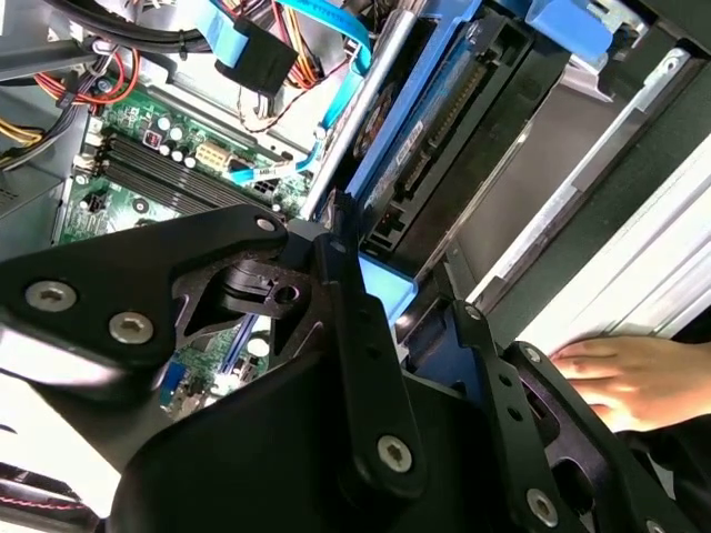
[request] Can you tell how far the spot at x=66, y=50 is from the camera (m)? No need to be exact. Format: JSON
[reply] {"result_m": 0.24}
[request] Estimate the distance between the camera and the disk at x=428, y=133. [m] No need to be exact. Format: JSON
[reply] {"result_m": 0.13}
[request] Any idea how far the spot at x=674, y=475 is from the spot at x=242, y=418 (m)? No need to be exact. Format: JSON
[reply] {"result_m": 0.80}
